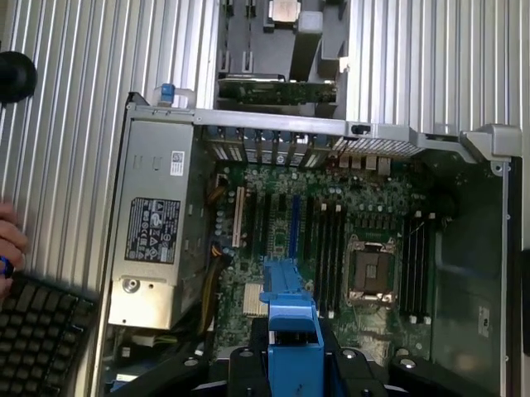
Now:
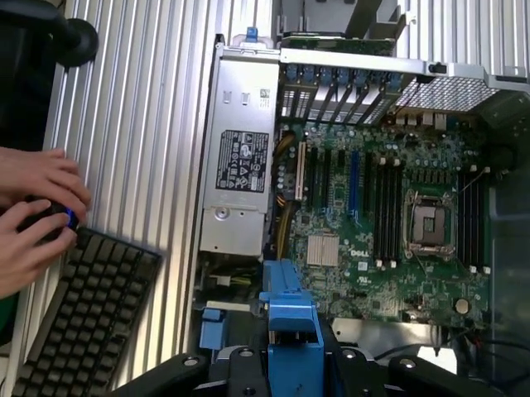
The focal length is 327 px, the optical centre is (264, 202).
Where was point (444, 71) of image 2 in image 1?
[368, 132]
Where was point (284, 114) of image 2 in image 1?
[222, 158]
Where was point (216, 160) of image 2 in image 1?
[125, 229]
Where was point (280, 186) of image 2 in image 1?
[218, 233]
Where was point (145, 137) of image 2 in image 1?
[85, 178]
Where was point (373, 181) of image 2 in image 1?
[315, 226]
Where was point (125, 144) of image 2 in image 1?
[64, 185]
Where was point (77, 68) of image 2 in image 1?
[15, 103]
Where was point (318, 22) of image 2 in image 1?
[263, 57]
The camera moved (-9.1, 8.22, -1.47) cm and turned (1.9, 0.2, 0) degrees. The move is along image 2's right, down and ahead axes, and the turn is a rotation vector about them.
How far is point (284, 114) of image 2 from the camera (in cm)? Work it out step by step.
In image 1: (222, 158)
Lens distortion: small
Corrected for the turn = (222, 158) rotated by (-1.9, -0.2, 0) degrees = (221, 169)
Shift in x = 221 - 284 = -63 px
Pixels from centre = 221 - 264 = -43 px
Depth = (focal length * move right - pixels from centre * move ahead) / shift = (327 * (-9.1) - (-43) * (-1.47)) / (-63) = (-2975.7 - 63.21) / (-63) = -3038.91 / (-63) = 48.2 cm
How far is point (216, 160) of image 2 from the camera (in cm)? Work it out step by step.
In image 1: (125, 229)
Lens distortion: small
Corrected for the turn = (125, 229) rotated by (-1.9, -0.2, 0) degrees = (123, 240)
Shift in x = 123 - 216 = -93 px
Pixels from centre = 123 - 264 = -141 px
Depth = (focal length * move right - pixels from centre * move ahead) / shift = (327 * (-9.1) - (-141) * (-1.47)) / (-93) = (-2975.7 - 207.27) / (-93) = -3182.97 / (-93) = 34.2 cm
